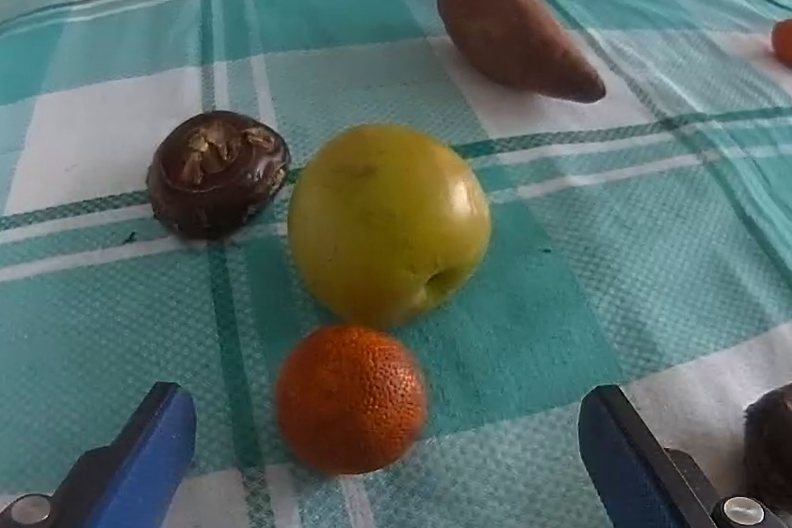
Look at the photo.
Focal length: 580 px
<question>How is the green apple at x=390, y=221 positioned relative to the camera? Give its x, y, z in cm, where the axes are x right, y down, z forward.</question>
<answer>(0.1, -0.3, 12.7)</answer>
